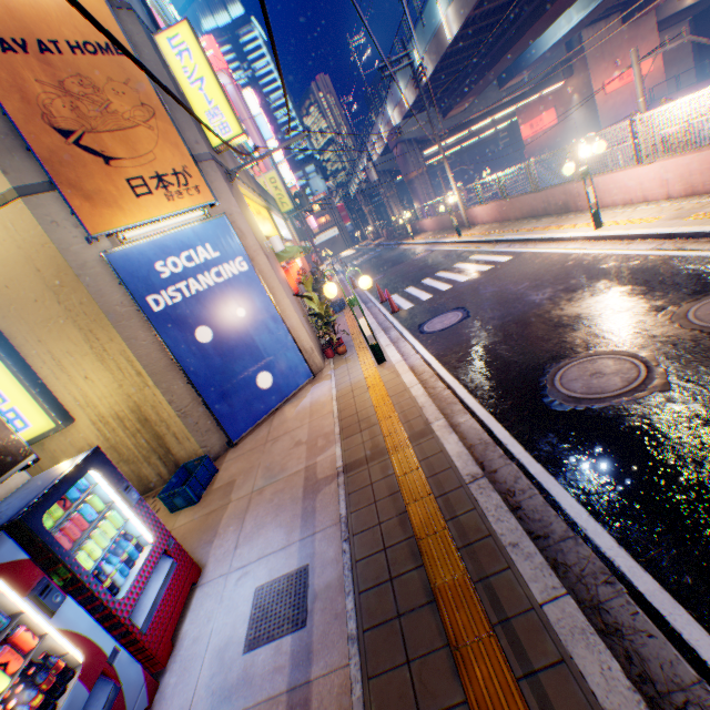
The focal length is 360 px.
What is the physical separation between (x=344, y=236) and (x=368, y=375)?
7617cm

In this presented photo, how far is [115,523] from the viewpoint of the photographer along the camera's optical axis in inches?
152

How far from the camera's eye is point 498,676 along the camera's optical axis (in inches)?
91.4

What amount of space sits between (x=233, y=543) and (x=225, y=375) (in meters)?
3.70

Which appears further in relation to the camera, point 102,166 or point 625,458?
point 102,166

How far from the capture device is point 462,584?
2949mm

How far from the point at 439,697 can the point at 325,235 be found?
8199cm

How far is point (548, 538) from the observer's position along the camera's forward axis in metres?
3.17

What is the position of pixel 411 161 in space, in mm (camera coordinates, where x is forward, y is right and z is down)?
(32781, 5173, -17876)

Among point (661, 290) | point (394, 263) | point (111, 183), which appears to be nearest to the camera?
point (661, 290)

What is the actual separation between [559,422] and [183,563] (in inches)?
193

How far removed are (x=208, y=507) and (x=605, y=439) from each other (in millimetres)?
5794

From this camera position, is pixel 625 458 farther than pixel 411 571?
Yes

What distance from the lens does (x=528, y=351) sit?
6203 millimetres

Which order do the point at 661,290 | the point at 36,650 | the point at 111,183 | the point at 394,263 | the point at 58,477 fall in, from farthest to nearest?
1. the point at 394,263
2. the point at 111,183
3. the point at 661,290
4. the point at 58,477
5. the point at 36,650

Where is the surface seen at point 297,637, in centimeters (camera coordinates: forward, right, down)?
(318, -51, 253)

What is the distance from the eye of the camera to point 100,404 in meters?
6.86

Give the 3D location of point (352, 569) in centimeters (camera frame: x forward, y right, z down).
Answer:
(356, -3, 215)

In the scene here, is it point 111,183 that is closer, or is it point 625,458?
point 625,458

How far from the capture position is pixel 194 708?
9.94ft

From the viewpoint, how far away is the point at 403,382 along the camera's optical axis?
6828 millimetres

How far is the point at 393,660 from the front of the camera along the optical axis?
268cm

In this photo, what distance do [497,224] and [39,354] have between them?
61.3 feet
